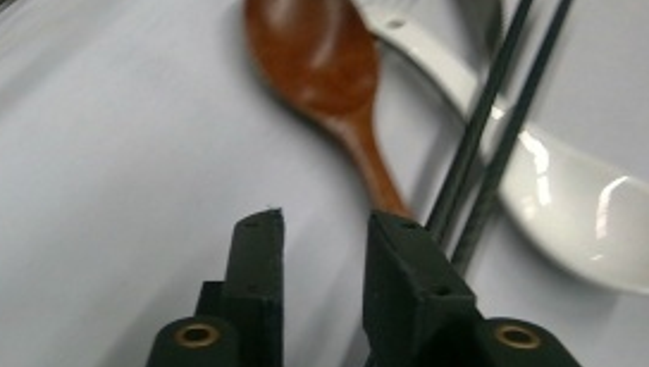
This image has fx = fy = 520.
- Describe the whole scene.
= A brown wooden spoon, a glossy white spoon and a pair of long, thin dark sticks resembling chopsticks lie on a pale surface. The two black jaws of a gripper reach in from the bottom edge. The picture is slightly blurry.
- Find the depth of the white ceramic spoon @ [609, 222]. [metres] Leave out the unit.
= 0.157
- Please report the distance between the lens and the brown wooden spoon @ [316, 36]. [metres] Leave out the unit.
= 0.173
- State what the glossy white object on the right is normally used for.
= Scooping soup or other food
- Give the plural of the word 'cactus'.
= Cacti or cactuses
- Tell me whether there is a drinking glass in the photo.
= No, there is no drinking glass in view.
- The surface at [263, 256] is how far from the camera, in metres? Leave out the unit.
= 0.084
- From the camera's point of view, which is nearer: the surface at [526, 20] or the surface at [44, 96]?
= surface at [44, 96]
